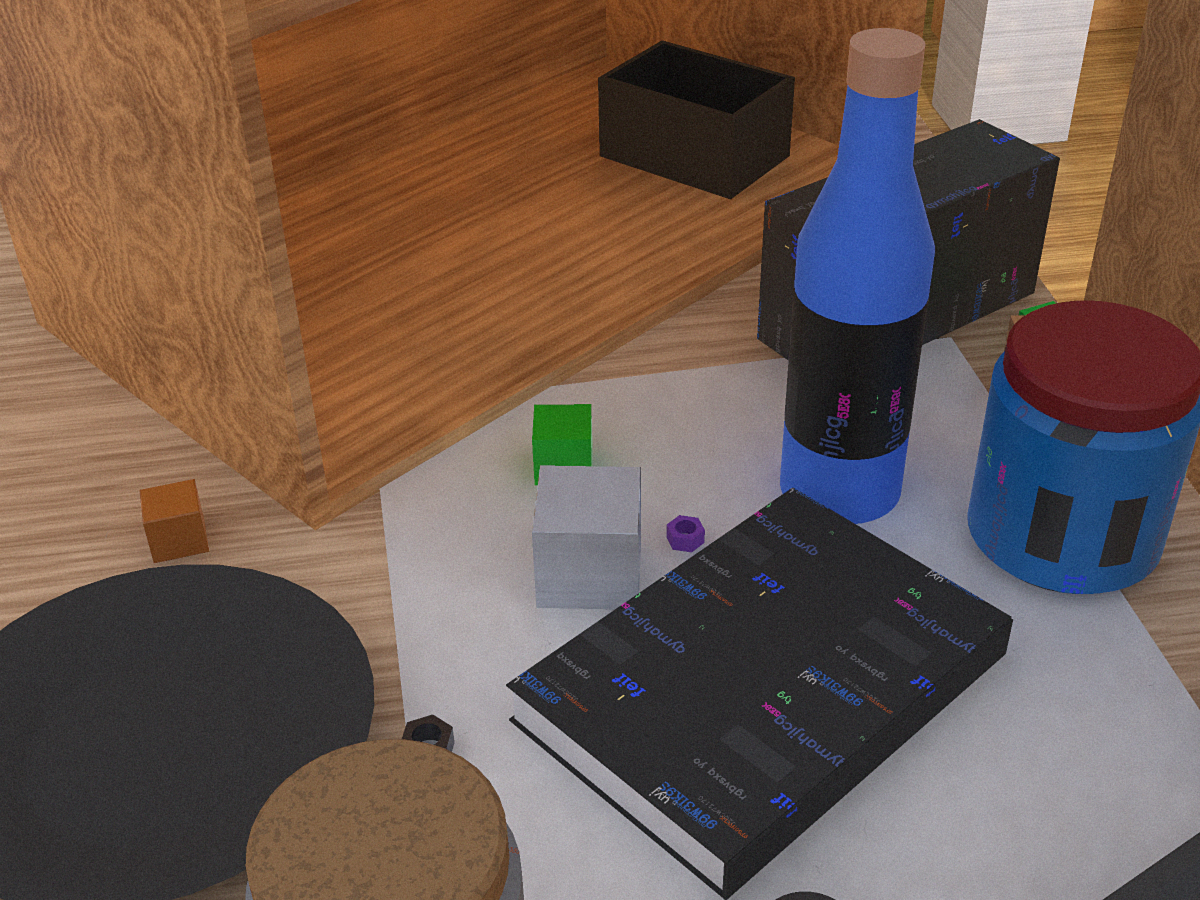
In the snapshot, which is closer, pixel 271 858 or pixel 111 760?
pixel 271 858

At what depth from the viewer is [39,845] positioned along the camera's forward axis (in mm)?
571

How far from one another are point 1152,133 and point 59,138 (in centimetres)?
90.5

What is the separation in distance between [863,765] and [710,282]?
1.213ft

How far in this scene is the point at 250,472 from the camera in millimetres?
750

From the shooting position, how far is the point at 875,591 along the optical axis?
0.65 metres

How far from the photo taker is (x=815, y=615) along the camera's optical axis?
2.101 ft

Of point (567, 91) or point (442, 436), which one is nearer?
point (442, 436)

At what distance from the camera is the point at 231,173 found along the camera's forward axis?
618mm

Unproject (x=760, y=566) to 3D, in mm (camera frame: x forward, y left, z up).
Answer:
(665, -72, -52)

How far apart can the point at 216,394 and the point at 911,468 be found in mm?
349

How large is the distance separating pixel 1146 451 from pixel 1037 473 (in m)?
0.05

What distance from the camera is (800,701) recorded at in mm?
602

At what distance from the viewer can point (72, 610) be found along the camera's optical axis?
66.0 centimetres

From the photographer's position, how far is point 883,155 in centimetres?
61.4

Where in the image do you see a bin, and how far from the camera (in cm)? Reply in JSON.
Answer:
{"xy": [693, 129], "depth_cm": 94.4}

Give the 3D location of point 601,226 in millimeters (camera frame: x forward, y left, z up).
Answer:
(931, -1, 140)

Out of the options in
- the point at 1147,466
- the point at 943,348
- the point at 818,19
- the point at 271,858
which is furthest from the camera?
the point at 818,19
